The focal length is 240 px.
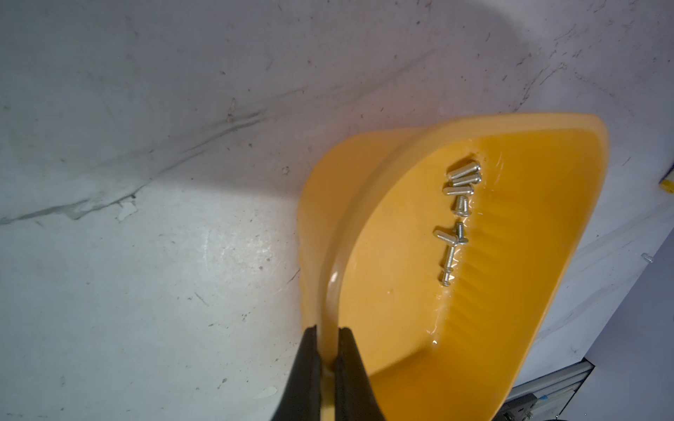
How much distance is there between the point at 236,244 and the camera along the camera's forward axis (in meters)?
0.133

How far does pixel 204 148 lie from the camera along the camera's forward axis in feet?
0.365

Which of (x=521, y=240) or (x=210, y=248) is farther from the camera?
(x=521, y=240)

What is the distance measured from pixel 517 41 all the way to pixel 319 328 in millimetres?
196

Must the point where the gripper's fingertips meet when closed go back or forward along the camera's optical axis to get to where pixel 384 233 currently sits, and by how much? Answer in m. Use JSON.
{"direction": "forward", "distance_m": 0.063}

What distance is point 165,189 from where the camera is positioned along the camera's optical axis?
4.40 inches

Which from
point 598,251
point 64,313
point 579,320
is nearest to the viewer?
point 64,313

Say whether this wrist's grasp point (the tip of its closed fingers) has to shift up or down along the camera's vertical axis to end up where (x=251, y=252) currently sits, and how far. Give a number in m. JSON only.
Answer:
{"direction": "up", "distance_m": 0.026}

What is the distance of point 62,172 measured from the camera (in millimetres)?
97

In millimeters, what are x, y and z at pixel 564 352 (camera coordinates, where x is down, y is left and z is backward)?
(237, -410, -414)

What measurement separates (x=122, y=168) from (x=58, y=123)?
0.024 m

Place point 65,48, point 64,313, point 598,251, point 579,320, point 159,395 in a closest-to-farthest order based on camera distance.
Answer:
point 65,48
point 64,313
point 159,395
point 598,251
point 579,320

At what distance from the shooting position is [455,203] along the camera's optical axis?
173mm

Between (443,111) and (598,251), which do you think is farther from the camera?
(598,251)

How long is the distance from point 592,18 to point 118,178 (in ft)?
0.989

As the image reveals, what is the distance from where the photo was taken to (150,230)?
0.116 metres

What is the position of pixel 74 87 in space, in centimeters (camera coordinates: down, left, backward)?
(-4.3, 9.7, -8.9)

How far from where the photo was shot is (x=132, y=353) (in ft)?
0.446

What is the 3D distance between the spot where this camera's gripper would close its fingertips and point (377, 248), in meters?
0.077

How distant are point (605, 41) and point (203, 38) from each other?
0.274m

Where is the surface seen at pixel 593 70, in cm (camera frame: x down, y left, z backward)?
(-10.0, -20.3, -18.3)

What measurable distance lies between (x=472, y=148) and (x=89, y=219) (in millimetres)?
212

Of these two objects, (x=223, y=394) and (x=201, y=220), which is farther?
(x=223, y=394)

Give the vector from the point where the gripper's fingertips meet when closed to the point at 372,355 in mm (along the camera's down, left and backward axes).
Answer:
(68, -36, -107)

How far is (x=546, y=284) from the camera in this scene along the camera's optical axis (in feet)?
0.504

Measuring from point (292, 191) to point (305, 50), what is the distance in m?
0.065

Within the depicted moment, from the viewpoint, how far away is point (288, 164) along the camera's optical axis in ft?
0.418
